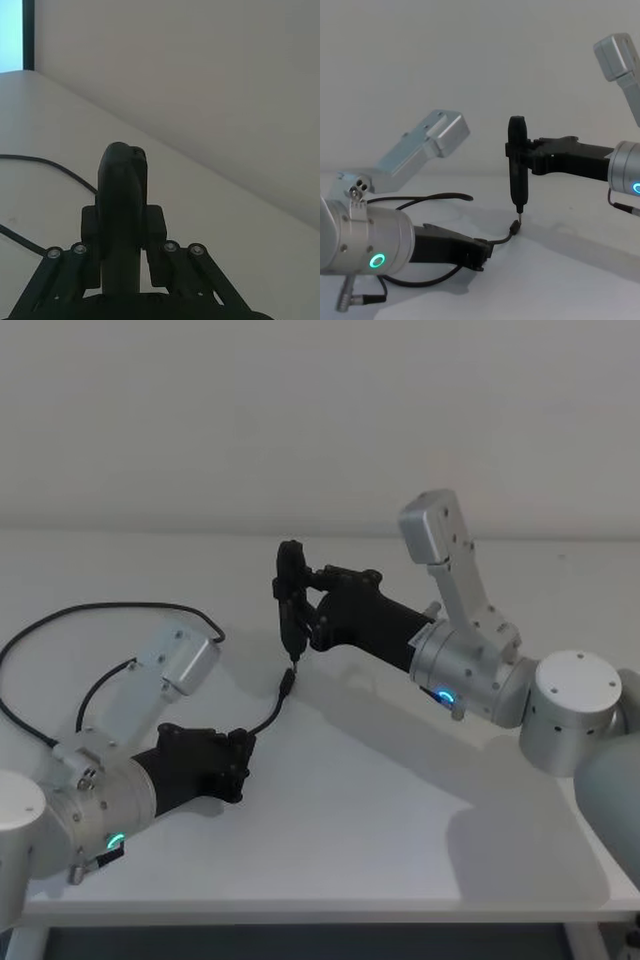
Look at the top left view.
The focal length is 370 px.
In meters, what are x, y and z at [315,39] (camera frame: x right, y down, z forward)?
(0.149, -0.118, 0.375)

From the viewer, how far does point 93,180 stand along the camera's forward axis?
1.333 feet

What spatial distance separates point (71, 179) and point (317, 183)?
0.263 m

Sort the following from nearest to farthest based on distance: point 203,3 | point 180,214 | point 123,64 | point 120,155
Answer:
point 120,155 < point 180,214 < point 203,3 < point 123,64

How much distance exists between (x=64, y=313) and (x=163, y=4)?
445 mm

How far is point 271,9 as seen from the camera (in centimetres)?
39.2

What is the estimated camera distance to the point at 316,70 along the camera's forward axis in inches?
15.08

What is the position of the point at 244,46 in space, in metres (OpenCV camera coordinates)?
(0.094, -0.128, 0.424)

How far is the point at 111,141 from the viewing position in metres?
0.495

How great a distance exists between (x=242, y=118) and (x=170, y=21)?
0.158 metres

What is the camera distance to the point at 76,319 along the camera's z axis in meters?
0.107

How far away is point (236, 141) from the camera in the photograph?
468mm

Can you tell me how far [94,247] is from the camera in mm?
154

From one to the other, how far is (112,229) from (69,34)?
1.790 ft

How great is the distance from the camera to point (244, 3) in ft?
1.341

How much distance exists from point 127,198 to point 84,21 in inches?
20.00

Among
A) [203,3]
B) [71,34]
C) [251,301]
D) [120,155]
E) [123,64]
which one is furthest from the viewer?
[71,34]

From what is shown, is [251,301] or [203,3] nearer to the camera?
[251,301]

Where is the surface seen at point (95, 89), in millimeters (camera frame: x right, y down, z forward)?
(-110, -120, 614)

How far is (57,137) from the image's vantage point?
478 millimetres

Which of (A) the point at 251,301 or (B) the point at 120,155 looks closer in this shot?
(B) the point at 120,155

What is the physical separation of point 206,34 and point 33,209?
288 millimetres

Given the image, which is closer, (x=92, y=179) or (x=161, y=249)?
(x=161, y=249)
